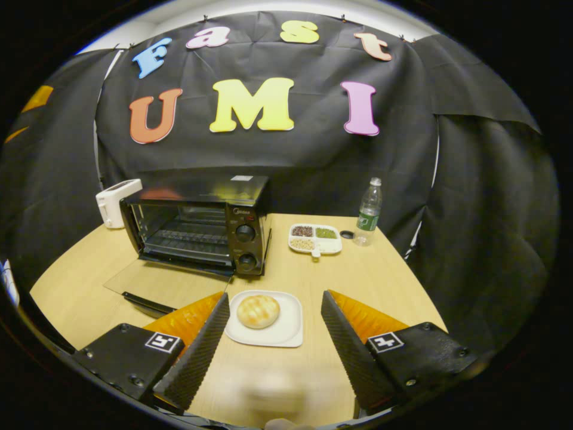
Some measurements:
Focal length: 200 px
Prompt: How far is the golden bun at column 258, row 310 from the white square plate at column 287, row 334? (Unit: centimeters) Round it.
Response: Around 8 centimeters.

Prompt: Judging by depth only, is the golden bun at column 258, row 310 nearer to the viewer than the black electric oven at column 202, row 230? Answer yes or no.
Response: Yes.

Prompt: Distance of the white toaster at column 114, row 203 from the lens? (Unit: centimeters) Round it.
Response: Roughly 47 centimeters.

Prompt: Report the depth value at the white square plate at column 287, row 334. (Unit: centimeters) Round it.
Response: Approximately 28 centimeters.

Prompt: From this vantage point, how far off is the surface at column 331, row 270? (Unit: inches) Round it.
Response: It's about 18 inches away.

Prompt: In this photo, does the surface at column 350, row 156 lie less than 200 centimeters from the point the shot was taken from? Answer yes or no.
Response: Yes.

